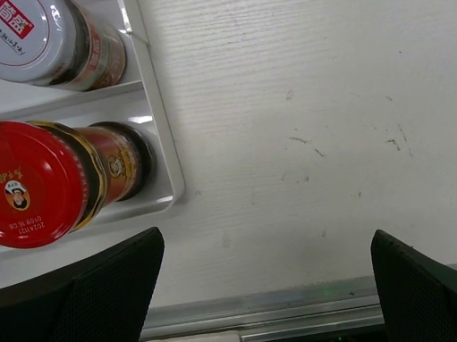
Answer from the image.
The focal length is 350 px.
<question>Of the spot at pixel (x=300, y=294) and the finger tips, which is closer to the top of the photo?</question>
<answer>The finger tips are closer to the top edge than the spot at pixel (x=300, y=294).</answer>
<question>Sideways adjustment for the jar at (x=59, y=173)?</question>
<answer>Centering the tool tip on the jar at (x=59, y=173) calls for a sideways translation of 10.4cm to the left.</answer>
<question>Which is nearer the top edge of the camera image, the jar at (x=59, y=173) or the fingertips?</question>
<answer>The jar at (x=59, y=173) is closer to the top edge than the fingertips.</answer>
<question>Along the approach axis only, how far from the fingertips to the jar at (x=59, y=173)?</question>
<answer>The fingertips would draw level with the jar at (x=59, y=173) after a forward move of 3.6cm.</answer>
